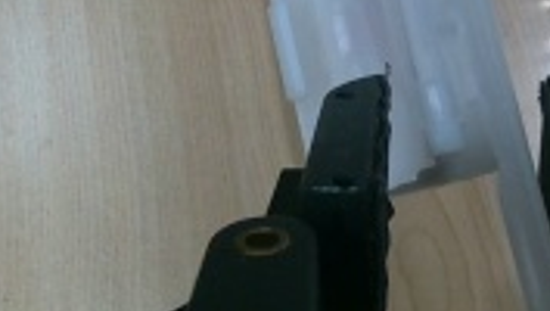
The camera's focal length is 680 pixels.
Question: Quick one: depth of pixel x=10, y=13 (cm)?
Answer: 20.9 centimetres

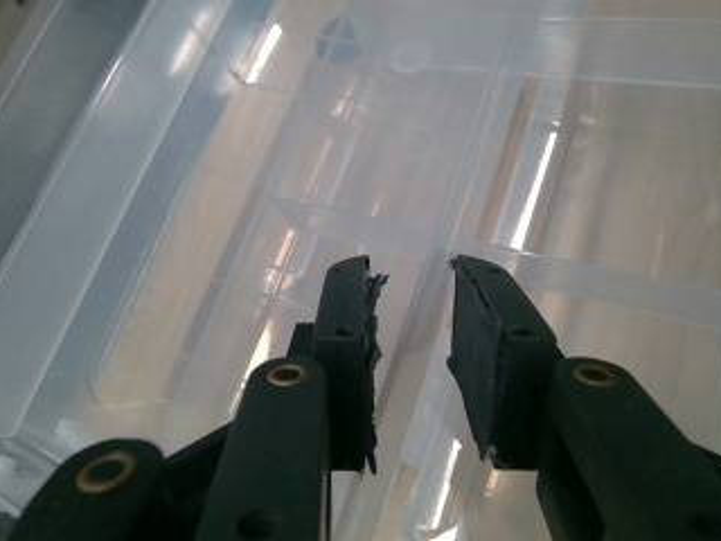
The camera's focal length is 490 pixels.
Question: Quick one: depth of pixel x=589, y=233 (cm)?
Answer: 27.8 centimetres

